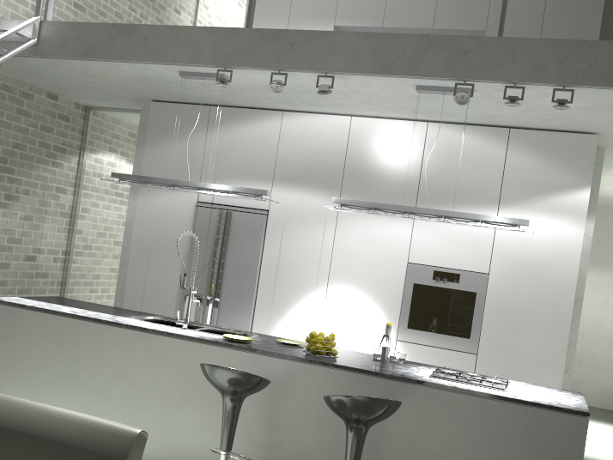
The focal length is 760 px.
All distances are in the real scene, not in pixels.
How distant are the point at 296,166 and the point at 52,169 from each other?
286cm

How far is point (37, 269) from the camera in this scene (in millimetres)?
8142

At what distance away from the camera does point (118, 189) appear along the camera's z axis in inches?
333

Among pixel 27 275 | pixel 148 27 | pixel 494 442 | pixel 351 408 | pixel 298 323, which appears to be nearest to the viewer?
pixel 351 408

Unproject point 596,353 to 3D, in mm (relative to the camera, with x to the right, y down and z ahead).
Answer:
(4342, 1855, 11633)

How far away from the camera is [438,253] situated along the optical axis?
675cm

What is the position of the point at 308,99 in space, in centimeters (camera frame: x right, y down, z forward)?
(2, -113, 668)

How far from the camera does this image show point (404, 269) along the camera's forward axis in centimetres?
683

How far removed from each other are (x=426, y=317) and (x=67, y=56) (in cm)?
378

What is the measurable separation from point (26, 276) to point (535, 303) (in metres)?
5.13

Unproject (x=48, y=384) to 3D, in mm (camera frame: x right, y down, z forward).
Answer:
(-1951, 1172, 5627)

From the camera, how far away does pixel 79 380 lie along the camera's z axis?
5555 mm

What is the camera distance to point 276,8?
966 centimetres

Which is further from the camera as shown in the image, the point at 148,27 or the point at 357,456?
the point at 148,27

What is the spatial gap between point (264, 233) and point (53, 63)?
7.95 ft

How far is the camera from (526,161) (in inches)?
260

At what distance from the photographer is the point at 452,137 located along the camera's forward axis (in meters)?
6.79

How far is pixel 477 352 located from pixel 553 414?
6.73 ft

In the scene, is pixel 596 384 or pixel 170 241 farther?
pixel 596 384

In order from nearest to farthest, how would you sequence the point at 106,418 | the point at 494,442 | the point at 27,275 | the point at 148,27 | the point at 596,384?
the point at 494,442 < the point at 106,418 < the point at 148,27 < the point at 27,275 < the point at 596,384

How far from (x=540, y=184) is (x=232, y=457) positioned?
3.48 meters

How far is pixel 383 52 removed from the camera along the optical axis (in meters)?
5.47

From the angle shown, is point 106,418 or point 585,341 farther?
point 585,341
